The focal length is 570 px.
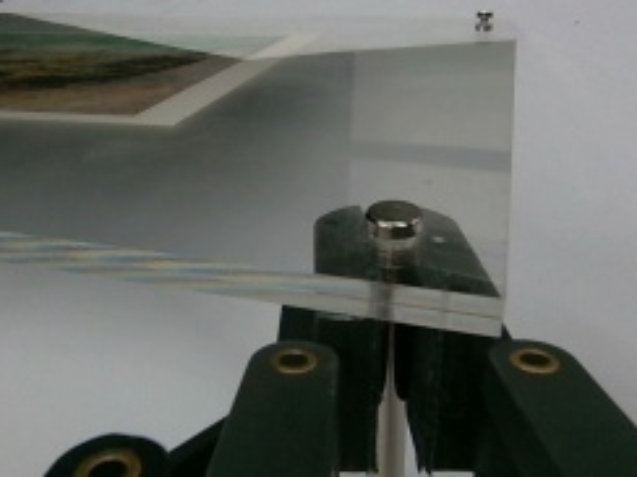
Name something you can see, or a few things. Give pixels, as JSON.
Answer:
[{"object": "panel", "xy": [103, 183]}]

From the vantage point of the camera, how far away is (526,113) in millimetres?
222

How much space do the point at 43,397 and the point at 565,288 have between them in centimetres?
15.2

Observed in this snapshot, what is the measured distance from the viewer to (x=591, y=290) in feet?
0.529

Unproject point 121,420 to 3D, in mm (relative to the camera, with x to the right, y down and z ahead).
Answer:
(-53, 49, 153)

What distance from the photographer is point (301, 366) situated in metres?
0.073

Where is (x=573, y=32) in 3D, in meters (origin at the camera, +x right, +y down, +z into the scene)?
(0.119, -0.096, 0.260)

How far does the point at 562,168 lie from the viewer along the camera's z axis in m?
0.198

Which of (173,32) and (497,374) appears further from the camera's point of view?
(173,32)

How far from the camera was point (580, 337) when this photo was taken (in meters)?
0.151

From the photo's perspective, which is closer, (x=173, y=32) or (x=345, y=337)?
(x=345, y=337)

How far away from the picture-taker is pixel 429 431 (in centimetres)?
7.8

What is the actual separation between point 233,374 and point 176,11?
9.94 inches

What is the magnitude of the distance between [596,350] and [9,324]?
0.175 meters

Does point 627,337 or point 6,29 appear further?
point 6,29

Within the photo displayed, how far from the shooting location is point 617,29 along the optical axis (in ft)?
0.841

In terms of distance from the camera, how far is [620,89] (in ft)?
0.736

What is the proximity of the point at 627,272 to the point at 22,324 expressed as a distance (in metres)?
0.186
